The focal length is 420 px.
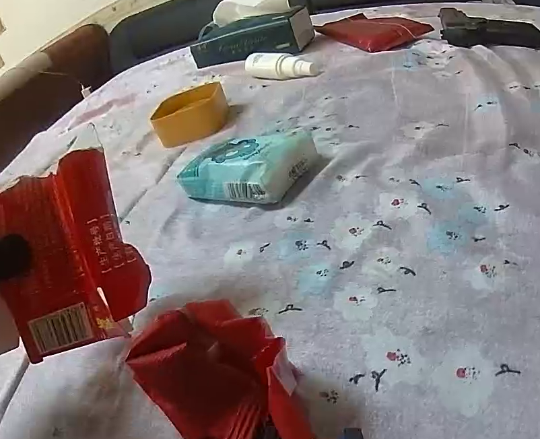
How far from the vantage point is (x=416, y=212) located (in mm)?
196

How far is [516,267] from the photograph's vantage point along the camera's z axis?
0.495 feet

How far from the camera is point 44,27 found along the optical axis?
203.9 centimetres

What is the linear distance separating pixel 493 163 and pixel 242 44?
15.25 inches

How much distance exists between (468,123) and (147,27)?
181.1cm

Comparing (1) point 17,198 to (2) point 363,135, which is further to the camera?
(2) point 363,135

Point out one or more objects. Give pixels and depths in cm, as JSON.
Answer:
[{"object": "crumpled red wrapper", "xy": [215, 379], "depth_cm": 11.8}]

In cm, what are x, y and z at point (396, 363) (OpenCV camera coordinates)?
(4.5, 5.0, 13.5)

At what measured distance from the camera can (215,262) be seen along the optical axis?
212 mm

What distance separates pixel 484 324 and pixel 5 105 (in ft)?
6.162

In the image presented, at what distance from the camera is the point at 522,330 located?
0.419 feet

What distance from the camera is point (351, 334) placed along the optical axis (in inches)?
5.96

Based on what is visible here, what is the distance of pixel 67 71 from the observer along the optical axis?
5.676ft

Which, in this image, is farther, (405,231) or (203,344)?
(405,231)

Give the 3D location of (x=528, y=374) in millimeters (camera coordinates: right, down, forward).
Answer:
(89, 48, 114)

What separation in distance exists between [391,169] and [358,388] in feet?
0.456

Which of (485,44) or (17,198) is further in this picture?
(485,44)

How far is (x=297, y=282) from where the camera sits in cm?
18.3
